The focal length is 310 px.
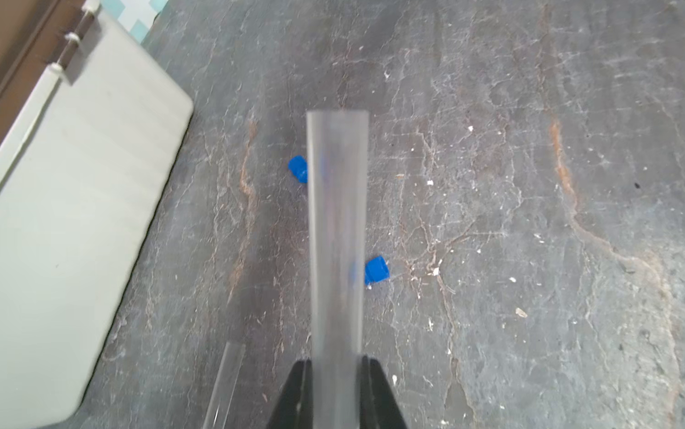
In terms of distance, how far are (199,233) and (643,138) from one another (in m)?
0.355

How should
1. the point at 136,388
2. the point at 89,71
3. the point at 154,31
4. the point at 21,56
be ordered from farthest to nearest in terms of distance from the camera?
the point at 154,31 > the point at 136,388 > the point at 89,71 > the point at 21,56

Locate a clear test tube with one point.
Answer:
(336, 248)

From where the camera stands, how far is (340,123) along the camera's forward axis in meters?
0.082

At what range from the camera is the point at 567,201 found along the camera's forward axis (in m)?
0.210

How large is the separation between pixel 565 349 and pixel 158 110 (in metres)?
0.377

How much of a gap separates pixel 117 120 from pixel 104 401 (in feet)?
0.745

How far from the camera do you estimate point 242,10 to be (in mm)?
403

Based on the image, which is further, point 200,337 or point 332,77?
point 332,77

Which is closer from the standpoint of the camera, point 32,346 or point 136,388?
point 32,346

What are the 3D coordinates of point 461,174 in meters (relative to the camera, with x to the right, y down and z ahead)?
(0.090, -0.029, 0.238)

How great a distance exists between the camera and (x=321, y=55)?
32.7 cm

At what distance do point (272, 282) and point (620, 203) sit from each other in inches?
9.78

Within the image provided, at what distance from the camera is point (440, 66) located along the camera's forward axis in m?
0.276

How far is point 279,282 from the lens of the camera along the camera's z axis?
0.252 meters

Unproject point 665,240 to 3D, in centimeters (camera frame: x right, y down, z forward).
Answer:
(19.1, 1.4, 18.7)

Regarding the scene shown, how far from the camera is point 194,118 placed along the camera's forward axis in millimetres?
354

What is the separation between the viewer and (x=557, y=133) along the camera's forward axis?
0.227 m
